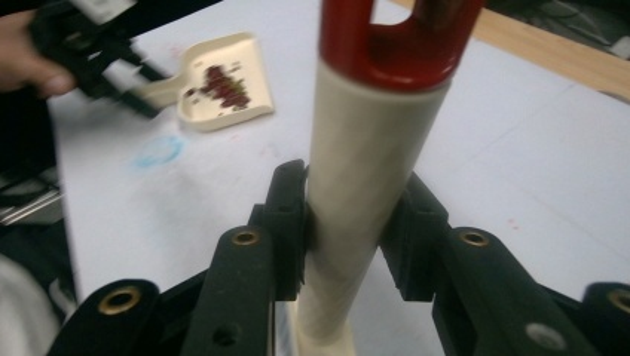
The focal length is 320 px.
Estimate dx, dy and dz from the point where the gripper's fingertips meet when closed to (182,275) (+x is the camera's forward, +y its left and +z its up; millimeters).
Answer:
(149, 116, -73)

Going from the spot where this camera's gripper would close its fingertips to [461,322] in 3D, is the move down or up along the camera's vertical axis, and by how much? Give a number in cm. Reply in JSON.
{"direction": "down", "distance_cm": 2.3}

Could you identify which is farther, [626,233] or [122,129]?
[122,129]

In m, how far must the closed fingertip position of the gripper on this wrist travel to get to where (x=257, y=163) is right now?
0.222

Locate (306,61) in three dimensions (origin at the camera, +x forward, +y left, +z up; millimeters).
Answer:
(420, 10, 151)

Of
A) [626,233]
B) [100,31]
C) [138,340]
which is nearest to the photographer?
[138,340]

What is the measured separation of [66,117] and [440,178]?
1.522ft

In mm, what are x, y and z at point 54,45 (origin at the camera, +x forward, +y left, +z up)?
(307, 249, 127)

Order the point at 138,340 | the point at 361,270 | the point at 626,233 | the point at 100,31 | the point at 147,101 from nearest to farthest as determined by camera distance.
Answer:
the point at 138,340
the point at 361,270
the point at 626,233
the point at 100,31
the point at 147,101

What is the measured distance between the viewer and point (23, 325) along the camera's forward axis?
0.946 feet

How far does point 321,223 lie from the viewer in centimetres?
8.6

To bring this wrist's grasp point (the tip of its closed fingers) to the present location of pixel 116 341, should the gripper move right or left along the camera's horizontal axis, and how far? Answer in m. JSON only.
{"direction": "left", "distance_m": 0.039}

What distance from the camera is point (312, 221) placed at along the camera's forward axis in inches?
3.45

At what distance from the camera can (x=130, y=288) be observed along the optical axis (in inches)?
2.35

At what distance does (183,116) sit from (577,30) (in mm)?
1807

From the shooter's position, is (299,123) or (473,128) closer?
(473,128)

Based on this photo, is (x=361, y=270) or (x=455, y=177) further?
(x=455, y=177)

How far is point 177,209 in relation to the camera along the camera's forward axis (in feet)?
0.993

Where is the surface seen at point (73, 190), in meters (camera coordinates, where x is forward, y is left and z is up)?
(0.339, 0.255, -0.014)

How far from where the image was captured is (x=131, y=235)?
0.293 metres

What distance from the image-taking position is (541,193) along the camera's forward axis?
0.262 m

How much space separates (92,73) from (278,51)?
222mm

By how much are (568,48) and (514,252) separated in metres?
0.308

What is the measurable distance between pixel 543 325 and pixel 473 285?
0.037 ft

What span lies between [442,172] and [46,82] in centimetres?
38.9

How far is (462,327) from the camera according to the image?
0.215ft

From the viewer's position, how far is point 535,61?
15.08 inches
